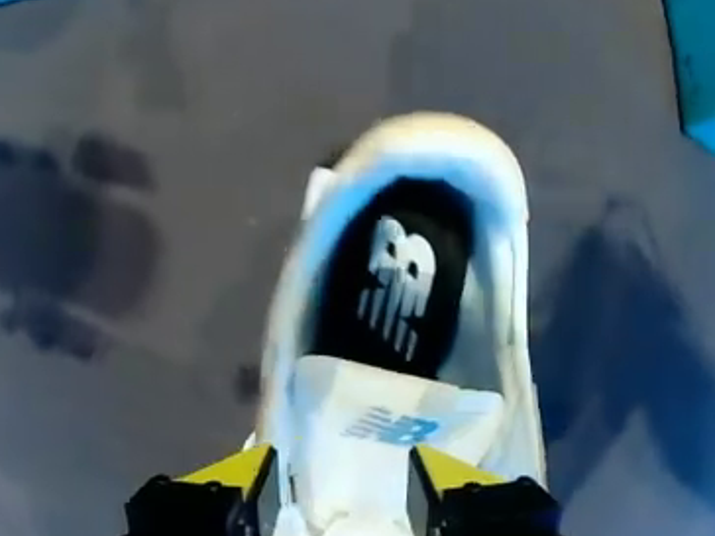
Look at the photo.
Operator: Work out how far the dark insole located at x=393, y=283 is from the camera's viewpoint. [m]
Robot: 0.177 metres or so.
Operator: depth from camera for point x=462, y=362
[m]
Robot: That's 0.165 metres.
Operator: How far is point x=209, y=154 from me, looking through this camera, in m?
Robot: Roughly 0.214 metres from the viewpoint.
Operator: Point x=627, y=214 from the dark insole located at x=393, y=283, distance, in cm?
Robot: Looks like 18.0 centimetres.
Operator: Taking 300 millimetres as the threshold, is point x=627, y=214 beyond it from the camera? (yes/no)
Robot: No
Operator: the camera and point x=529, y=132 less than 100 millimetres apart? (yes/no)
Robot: No
